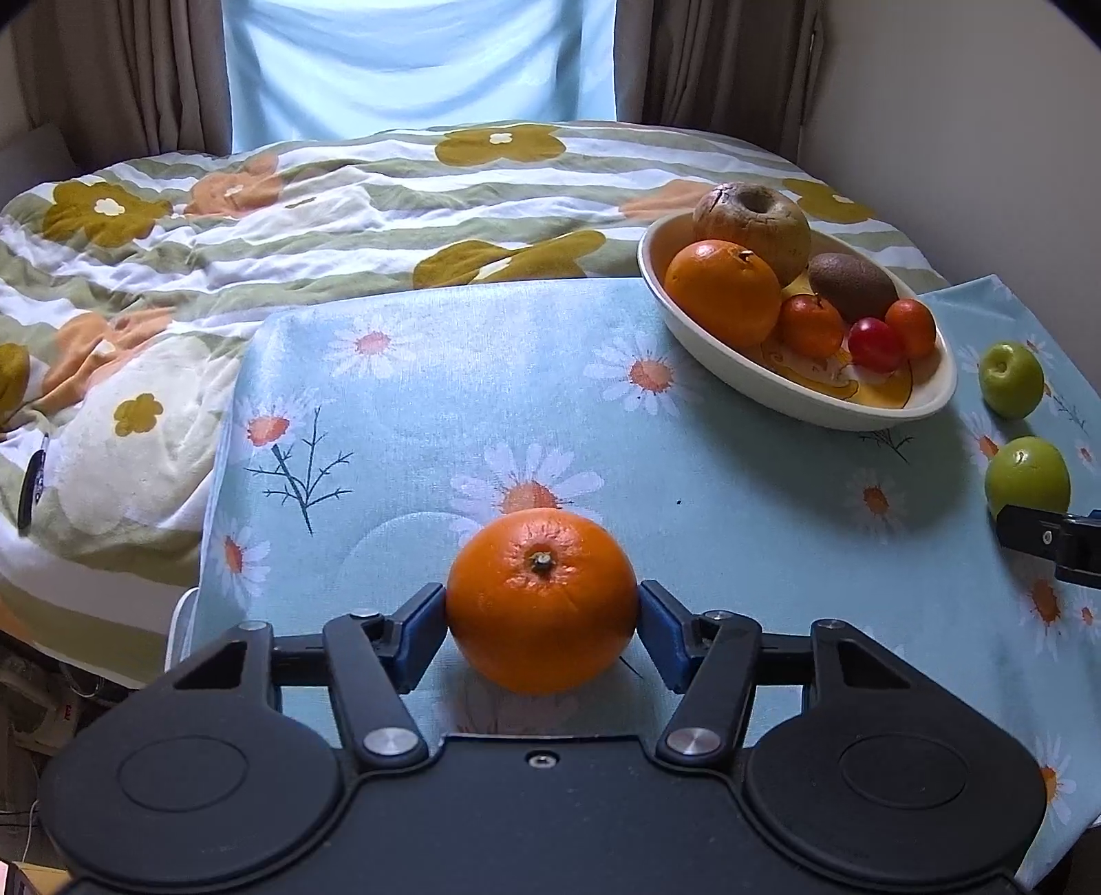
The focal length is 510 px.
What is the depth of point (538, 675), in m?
0.13
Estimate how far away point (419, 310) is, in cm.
27.3
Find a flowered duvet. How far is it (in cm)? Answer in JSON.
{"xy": [139, 275], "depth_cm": 63.5}
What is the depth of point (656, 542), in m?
0.19
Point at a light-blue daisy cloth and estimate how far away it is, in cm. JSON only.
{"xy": [387, 424], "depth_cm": 22.2}
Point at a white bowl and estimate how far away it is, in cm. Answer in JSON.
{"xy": [923, 386], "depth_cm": 23.1}
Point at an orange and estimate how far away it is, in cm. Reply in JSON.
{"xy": [541, 604], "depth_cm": 12.4}
